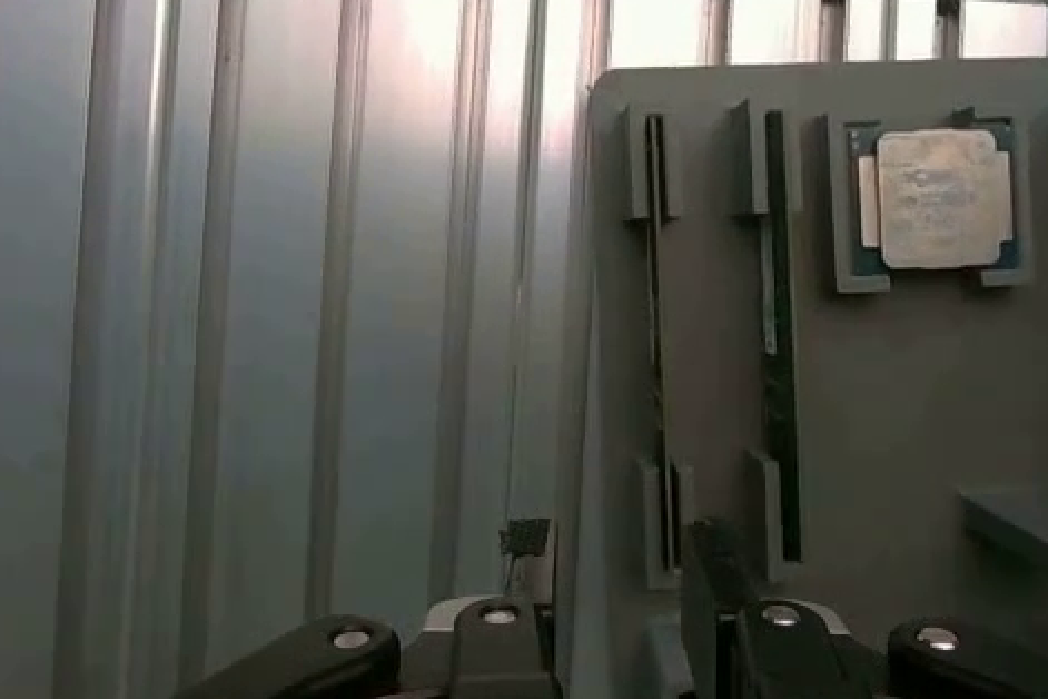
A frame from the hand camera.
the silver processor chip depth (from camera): 27.5 centimetres.
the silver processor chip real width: 4.7 centimetres.
